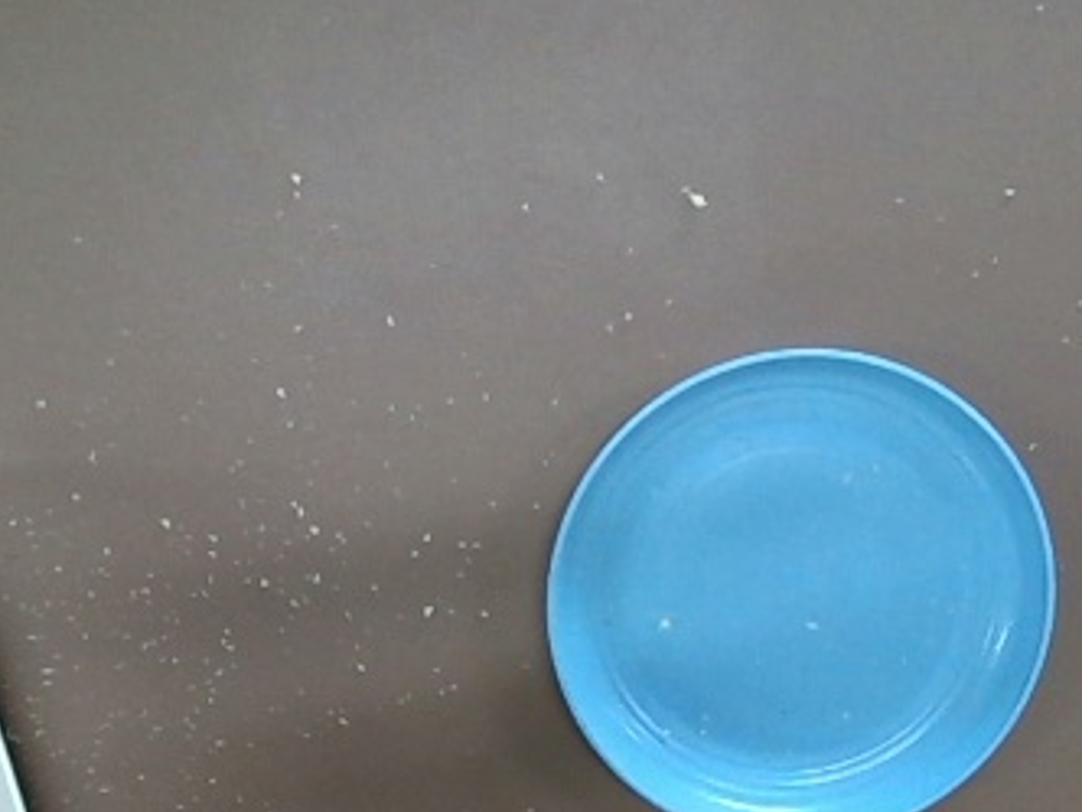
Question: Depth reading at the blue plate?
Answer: 50.9 cm

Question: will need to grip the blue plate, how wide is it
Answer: 19.7 cm

